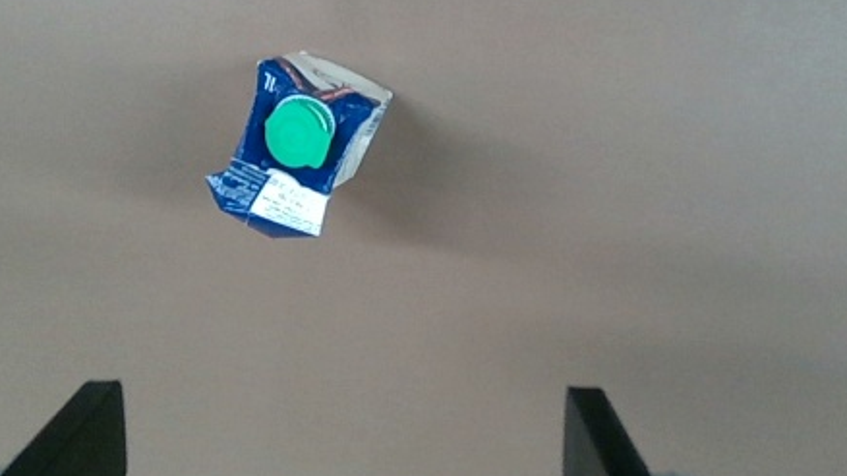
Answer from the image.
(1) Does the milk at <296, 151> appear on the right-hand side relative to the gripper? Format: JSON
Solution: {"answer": false}
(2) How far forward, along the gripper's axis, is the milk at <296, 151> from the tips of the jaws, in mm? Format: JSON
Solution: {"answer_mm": 192}
